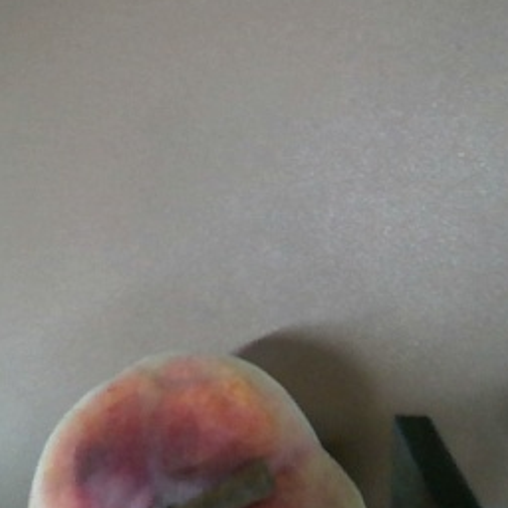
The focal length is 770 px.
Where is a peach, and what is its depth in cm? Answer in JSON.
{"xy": [201, 501], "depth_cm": 14.9}
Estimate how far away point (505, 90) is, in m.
0.186
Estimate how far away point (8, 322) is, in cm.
25.9
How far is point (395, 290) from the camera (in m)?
0.196
